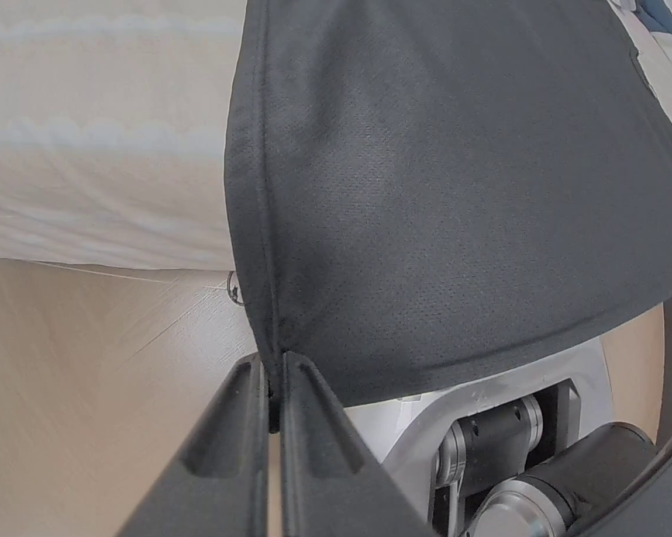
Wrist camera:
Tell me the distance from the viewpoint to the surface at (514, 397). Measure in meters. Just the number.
0.362
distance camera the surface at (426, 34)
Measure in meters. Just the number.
0.161
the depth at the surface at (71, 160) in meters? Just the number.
0.116
